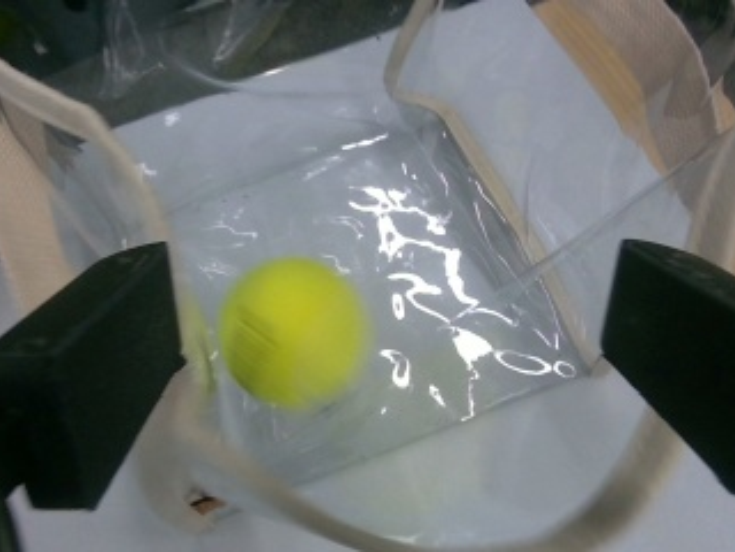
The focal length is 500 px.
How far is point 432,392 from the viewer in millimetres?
298

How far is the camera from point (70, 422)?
6.3 cm

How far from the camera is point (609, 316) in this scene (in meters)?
0.102

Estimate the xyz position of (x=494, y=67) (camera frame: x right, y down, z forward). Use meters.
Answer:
(0.097, -0.158, 0.381)

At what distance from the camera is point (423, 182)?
13.70 inches

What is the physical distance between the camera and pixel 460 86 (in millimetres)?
375

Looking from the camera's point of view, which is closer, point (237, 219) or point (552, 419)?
point (552, 419)

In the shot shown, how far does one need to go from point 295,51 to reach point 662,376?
37.4 cm

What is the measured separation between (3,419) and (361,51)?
1.259 feet

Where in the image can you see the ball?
(292, 334)

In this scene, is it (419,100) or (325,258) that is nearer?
(325,258)

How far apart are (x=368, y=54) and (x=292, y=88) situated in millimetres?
66

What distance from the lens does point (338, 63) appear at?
386 mm

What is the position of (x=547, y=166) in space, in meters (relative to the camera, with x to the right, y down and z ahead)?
(0.125, -0.076, 0.349)

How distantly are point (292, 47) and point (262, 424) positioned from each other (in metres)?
0.284

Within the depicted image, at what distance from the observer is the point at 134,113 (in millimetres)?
373

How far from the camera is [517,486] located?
279mm

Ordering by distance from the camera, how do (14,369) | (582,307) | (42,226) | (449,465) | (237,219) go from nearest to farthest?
(14,369) → (42,226) → (449,465) → (582,307) → (237,219)
